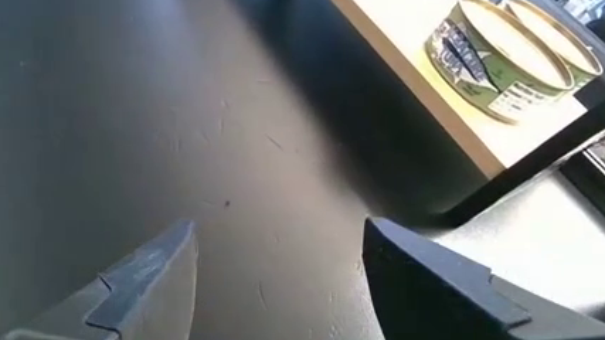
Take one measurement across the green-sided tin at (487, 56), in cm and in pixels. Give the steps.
Real span ≈ 7.6 cm
Endpoints: (445, 19), (543, 105)
Span in the image = √((543 - 445)² + (105 - 19)²) = 130 px
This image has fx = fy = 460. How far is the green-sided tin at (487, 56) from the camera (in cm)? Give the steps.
Depth = focal length · real span / span in the image = 460 · 7.6 / 130 = 26.9 cm
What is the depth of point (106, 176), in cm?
18.3
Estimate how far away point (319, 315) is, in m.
0.19
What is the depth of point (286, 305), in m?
0.18
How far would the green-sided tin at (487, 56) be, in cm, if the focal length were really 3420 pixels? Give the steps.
Depth = focal length · real span / span in the image = 3420 · 7.6 / 130 = 199.9 cm
